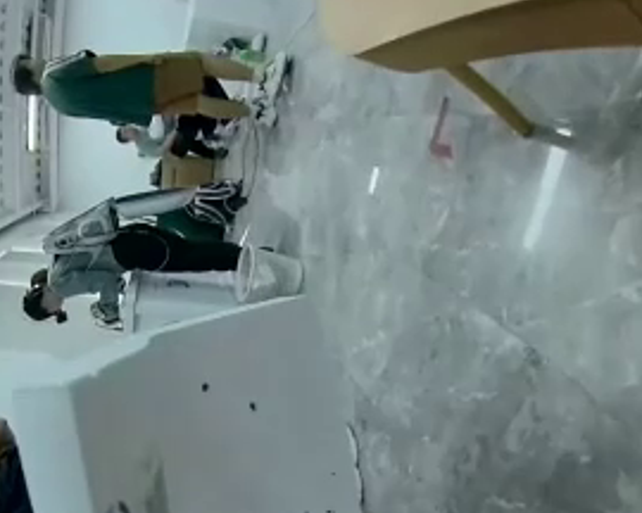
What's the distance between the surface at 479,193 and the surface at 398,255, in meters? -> Straight line: 0.324 m.
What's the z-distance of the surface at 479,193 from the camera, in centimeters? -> Roughly 93.1 cm from the viewpoint.
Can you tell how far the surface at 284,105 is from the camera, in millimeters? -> Looks like 2281 mm.
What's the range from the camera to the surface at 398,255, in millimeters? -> Looks like 1181 mm.
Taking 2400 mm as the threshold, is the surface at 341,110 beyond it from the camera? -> no
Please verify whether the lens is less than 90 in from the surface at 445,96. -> yes
